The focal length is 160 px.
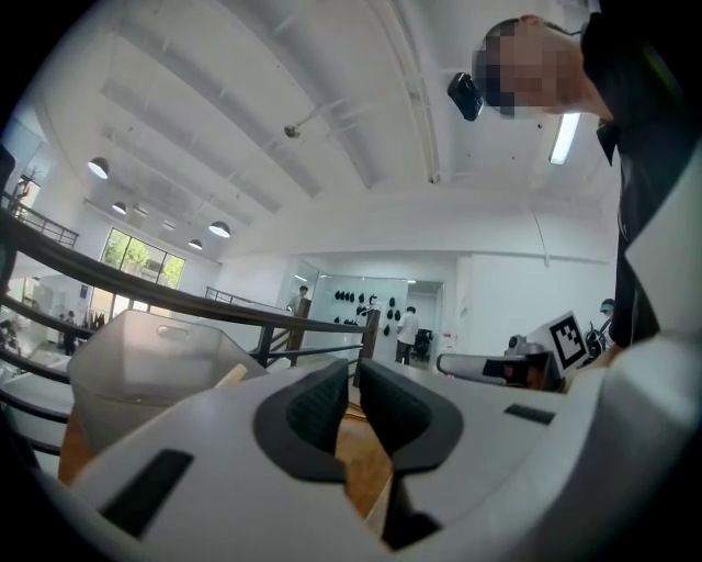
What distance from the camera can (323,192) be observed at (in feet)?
11.720

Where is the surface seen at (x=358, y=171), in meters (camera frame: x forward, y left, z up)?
(2.595, -0.114, 1.872)

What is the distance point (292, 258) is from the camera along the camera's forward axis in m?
3.911

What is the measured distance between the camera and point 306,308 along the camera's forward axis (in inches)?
116.04

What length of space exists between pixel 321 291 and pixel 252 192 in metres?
3.441

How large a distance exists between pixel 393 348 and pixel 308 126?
4793 millimetres

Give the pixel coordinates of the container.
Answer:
(143, 362)

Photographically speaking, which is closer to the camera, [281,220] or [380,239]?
[380,239]

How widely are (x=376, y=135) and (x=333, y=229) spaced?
176.4cm

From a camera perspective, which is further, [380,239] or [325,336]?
[325,336]

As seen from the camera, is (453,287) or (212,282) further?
(212,282)

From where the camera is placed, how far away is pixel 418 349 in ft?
18.266

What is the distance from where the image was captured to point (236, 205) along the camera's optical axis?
4.098m

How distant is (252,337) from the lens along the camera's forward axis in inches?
81.13

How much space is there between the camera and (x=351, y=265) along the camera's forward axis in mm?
4849

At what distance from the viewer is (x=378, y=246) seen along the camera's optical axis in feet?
8.228

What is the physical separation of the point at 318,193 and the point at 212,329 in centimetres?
394.9

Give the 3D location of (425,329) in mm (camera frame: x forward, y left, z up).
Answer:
(5497, -2637, -1853)
